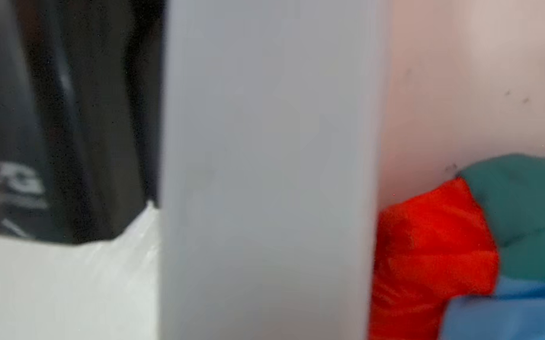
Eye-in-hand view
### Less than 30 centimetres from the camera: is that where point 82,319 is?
Yes

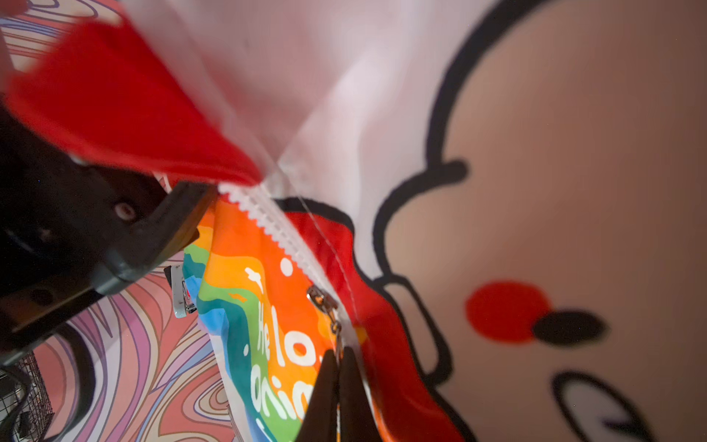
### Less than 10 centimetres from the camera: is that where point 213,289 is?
No

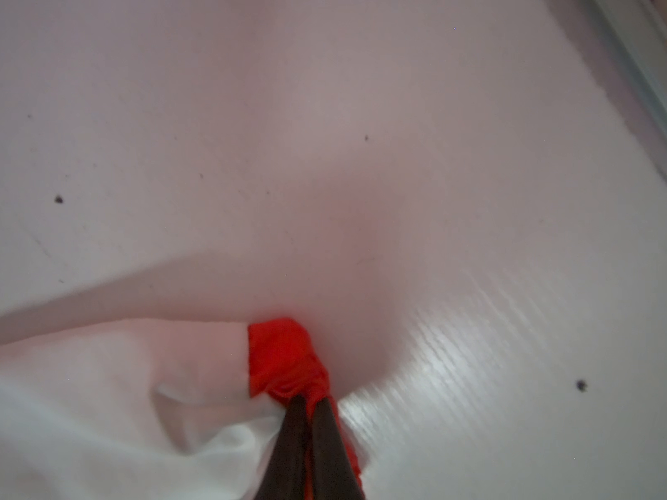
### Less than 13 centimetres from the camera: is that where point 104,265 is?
Yes

